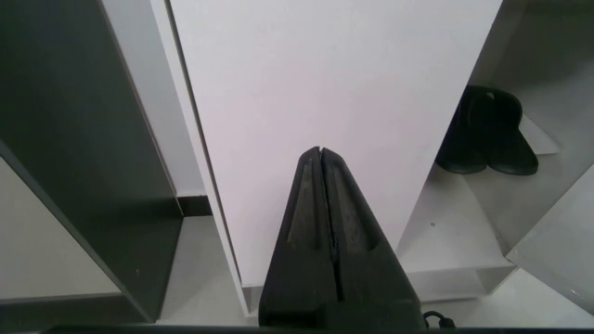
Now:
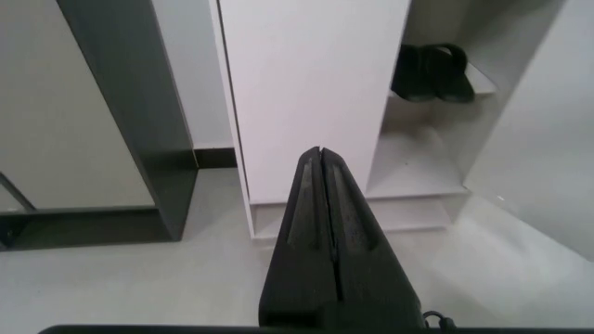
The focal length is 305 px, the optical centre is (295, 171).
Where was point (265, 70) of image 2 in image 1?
[261, 148]
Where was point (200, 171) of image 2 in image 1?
[185, 219]
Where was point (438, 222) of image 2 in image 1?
[471, 294]
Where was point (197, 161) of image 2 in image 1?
[181, 209]
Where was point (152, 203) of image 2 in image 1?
[116, 290]
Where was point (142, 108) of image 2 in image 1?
[99, 176]
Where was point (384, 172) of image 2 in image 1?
[408, 238]
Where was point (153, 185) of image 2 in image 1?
[117, 271]
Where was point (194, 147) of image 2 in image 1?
[177, 194]
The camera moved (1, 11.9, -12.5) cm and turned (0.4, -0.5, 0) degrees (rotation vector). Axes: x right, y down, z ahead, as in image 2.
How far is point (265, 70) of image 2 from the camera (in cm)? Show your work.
In image 1: (261, 148)
Lens distortion: small
With the camera's turn undone = (261, 148) rotated by (-0.4, 0.5, 0) degrees = (264, 150)
Shift in y = 150 - 70 = 80 px
Pixels from centre = 150 - 171 = -21 px
Depth = (focal length × move down - pixels from centre × move ahead) / shift = (305 × 11.9 - (-21) × (-12.5)) / 80 = (3629.5 - 262.5) / 80 = 3367 / 80 = 42.1 cm
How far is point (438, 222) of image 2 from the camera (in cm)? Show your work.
In image 1: (471, 294)
Lens distortion: small
With the camera's turn undone = (471, 294) rotated by (-0.4, 0.5, 0) degrees = (475, 297)
Shift in y = 297 - 222 = 75 px
Pixels from centre = 297 - 171 = 126 px
Depth = (focal length × move down - pixels from centre × move ahead) / shift = (305 × 11.9 - 126 × (-12.5)) / 75 = (3629.5 - (-1575)) / 75 = 5204.5 / 75 = 69.4 cm
